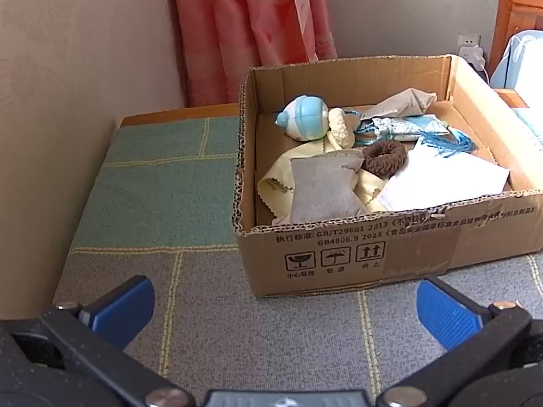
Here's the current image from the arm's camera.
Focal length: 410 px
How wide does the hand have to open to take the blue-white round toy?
I'd say 2.0 inches.
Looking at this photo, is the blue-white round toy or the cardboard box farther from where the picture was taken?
I think the blue-white round toy.
